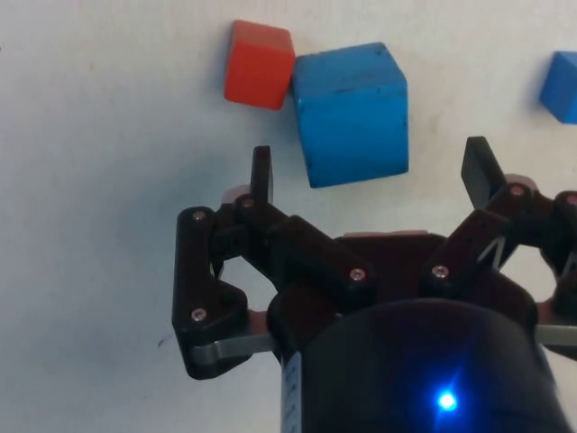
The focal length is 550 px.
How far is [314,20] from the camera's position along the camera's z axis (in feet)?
0.90

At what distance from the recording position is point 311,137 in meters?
0.26

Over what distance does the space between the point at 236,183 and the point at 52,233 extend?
0.388 feet

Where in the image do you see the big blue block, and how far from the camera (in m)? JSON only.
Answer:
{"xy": [351, 112], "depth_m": 0.250}

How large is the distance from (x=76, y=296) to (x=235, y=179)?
0.466 ft

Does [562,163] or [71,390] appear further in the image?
[71,390]

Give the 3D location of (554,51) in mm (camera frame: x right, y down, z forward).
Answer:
(141, -93, 296)

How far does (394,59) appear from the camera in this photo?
0.867 feet

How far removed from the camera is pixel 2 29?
0.869 ft

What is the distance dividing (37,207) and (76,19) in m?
0.12

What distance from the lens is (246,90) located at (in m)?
0.26

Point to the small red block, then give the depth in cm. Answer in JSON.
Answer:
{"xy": [260, 66], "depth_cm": 25.4}

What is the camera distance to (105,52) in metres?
0.28

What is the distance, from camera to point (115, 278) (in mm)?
367

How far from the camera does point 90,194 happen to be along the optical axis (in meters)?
0.33

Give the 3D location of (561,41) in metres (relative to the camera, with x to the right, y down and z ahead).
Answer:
(0.143, -0.097, 0.292)

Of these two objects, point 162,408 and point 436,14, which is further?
point 162,408

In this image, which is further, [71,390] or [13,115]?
[71,390]
